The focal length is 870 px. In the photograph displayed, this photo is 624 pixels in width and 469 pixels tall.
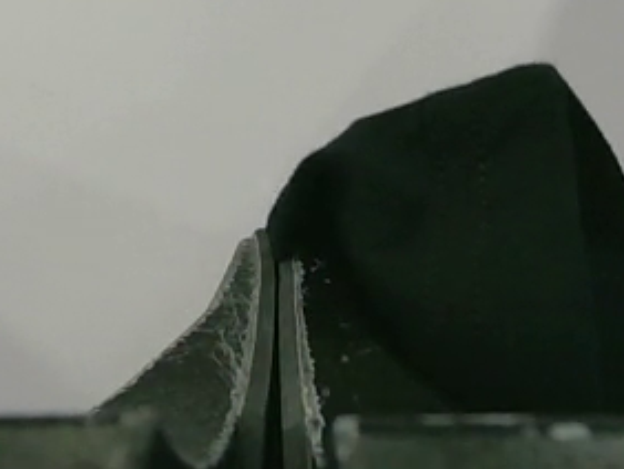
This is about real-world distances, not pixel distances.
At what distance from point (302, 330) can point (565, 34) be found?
0.811m

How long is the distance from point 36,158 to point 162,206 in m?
0.151

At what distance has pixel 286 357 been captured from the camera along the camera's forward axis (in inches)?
3.90

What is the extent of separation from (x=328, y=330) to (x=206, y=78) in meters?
0.821

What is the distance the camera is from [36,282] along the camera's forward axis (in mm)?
987

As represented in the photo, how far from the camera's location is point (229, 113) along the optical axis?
0.906 meters

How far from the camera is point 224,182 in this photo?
3.049 feet

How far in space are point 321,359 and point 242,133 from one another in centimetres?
82.9

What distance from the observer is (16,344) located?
39.87 inches

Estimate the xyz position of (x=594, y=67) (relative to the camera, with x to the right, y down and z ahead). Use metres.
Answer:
(0.280, -0.166, 0.852)

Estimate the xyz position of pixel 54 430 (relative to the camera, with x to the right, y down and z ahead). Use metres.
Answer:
(-0.010, 0.008, 0.035)

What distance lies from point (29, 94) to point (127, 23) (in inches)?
5.39

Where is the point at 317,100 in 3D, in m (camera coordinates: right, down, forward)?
(0.006, -0.140, 0.892)

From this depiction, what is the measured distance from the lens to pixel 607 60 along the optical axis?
0.849 metres

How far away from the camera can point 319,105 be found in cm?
89.3

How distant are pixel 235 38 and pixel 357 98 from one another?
0.461 feet

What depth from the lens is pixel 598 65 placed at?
851mm

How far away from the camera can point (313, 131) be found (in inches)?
35.54
